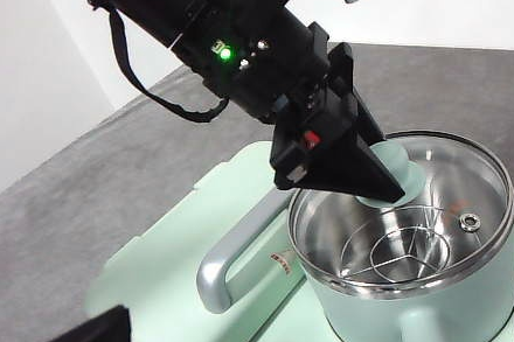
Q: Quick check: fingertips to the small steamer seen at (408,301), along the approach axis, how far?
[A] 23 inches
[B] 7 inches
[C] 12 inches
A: [B] 7 inches
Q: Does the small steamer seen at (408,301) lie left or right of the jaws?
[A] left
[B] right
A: [B] right
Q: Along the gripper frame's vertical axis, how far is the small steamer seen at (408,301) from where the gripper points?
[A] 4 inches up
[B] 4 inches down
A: [B] 4 inches down
